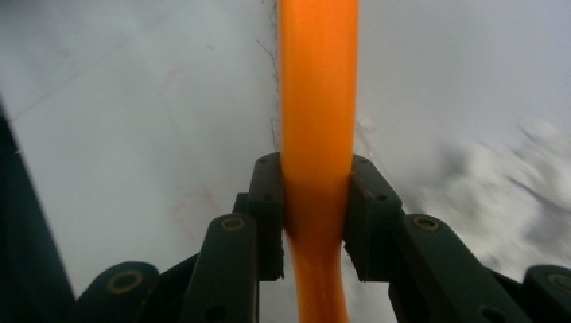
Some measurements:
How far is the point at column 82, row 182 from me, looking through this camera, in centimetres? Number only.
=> 18.6
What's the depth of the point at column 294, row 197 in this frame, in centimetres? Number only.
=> 9.0
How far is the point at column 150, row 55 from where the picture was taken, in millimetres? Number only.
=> 185
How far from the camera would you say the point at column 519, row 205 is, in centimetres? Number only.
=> 13.9
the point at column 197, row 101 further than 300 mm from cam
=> Nope.
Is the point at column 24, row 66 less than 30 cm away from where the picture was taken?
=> Yep.
